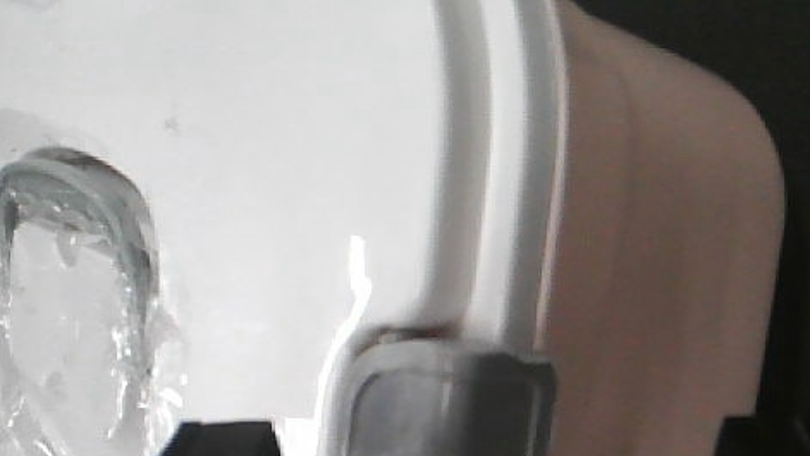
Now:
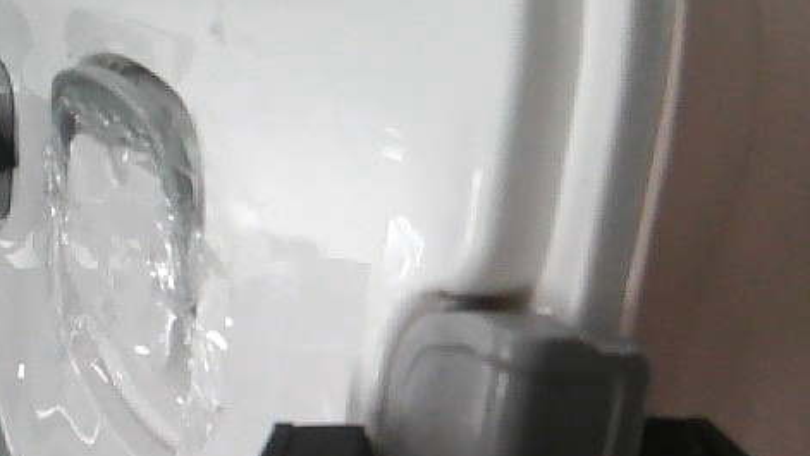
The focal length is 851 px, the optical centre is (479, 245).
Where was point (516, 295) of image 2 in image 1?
[451, 324]
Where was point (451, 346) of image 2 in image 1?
[399, 368]
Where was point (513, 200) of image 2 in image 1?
[445, 251]
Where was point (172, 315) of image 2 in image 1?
[125, 381]
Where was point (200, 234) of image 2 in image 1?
[157, 303]
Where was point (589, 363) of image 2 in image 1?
[510, 374]
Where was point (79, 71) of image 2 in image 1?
[26, 164]
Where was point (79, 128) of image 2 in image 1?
[23, 217]
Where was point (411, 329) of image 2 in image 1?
[367, 360]
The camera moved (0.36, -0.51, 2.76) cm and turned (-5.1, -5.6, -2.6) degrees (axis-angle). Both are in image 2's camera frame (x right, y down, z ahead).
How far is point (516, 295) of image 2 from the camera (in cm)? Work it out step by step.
Same point in image 1: (451, 324)
Lens distortion: small
Corrected for the turn = (451, 324) rotated by (5.1, 5.6, 2.6) degrees = (532, 249)
Parallax in y = 249 - 295 = -46 px
Pixels from centre = 249 - 245 = 4 px
Depth = (focal length * move down - pixels from centre * move ahead) / parallax = (851 * (-0.51) - 4 * 2.76) / (-46) = (-434.01 - 11.04) / (-46) = -445.05 / (-46) = 9.7 cm
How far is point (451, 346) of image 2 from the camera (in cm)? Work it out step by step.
Same point in image 1: (399, 368)
Lens distortion: small
Corrected for the turn = (399, 368) rotated by (5.1, 5.6, 2.6) degrees = (479, 289)
Parallax in y = 289 - 346 = -57 px
Pixels from centre = 289 - 245 = 44 px
Depth = (focal length * move down - pixels from centre * move ahead) / parallax = (851 * (-0.51) - 44 * 2.76) / (-57) = (-434.01 - 121.44) / (-57) = -555.45 / (-57) = 9.7 cm
